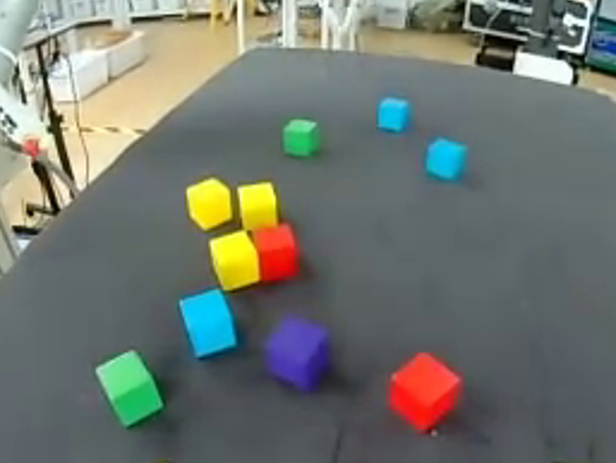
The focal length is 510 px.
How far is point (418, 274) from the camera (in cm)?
40.4
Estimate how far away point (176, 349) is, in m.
0.333
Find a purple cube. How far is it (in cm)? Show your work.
Location: (300, 344)
Edge pixels: (285, 379), (312, 325)
Size in the image = sqrt((312 - 285)^2 + (379 - 325)^2) = 60 px
True size ≈ 3.8 cm
Distance from the camera = focal length * true size / size in the image = 510 * 3.8 / 60 = 32.3 cm
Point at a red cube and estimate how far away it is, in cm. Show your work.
Location: (423, 392)
Edge pixels: (400, 415), (447, 367)
Size in the image = sqrt((447 - 400)^2 + (415 - 367)^2) = 67 px
True size ≈ 4.0 cm
Distance from the camera = focal length * true size / size in the image = 510 * 4.0 / 67 = 30.4 cm
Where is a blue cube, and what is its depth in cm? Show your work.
Location: (204, 313)
Edge pixels: (199, 294), (218, 351)
Size in the image = sqrt((218 - 199)^2 + (351 - 294)^2) = 60 px
True size ≈ 4.0 cm
Distance from the camera = focal length * true size / size in the image = 510 * 4.0 / 60 = 34.0 cm
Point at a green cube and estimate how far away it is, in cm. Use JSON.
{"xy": [130, 387], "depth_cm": 27.0}
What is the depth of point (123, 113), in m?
2.464
